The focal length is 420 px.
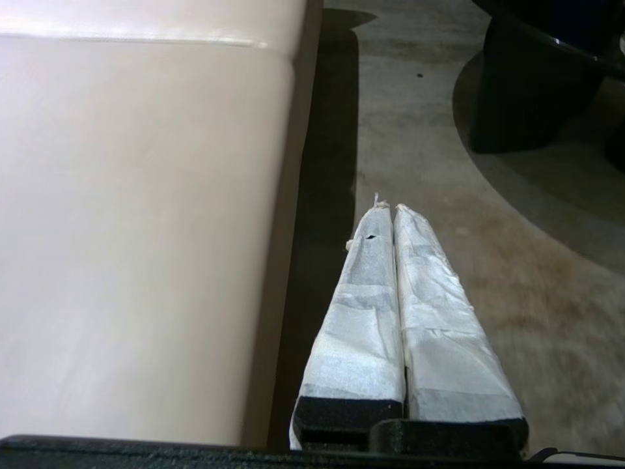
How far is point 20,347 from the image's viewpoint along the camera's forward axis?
304 mm

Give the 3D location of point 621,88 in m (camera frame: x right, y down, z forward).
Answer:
(0.959, -0.456, 1.225)

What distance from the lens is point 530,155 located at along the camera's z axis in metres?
1.075

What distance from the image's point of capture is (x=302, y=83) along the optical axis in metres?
0.647

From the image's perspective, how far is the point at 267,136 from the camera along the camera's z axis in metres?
0.461

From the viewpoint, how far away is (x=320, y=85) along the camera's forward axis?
1.255 metres

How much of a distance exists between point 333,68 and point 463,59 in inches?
17.32

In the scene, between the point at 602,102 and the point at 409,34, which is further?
the point at 409,34

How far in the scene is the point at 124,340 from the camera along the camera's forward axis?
1.013ft

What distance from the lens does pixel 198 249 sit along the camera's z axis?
14.23 inches

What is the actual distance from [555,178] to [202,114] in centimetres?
91.6

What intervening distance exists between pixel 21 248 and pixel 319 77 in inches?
42.21

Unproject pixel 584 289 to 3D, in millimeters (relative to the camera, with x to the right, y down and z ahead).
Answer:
(568, 115, 828)

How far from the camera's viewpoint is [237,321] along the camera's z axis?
0.327m

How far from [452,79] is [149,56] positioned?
999 mm

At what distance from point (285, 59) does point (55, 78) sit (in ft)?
0.903

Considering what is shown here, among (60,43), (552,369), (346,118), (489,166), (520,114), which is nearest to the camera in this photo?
(60,43)

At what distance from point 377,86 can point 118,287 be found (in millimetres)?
1098

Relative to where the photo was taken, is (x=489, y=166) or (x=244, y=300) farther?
(x=489, y=166)

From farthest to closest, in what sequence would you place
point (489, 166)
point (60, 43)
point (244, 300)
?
point (489, 166)
point (60, 43)
point (244, 300)

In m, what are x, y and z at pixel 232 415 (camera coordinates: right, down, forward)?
(-0.054, 0.123, 0.289)

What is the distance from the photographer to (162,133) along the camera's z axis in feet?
1.481

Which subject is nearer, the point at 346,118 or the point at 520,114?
the point at 520,114
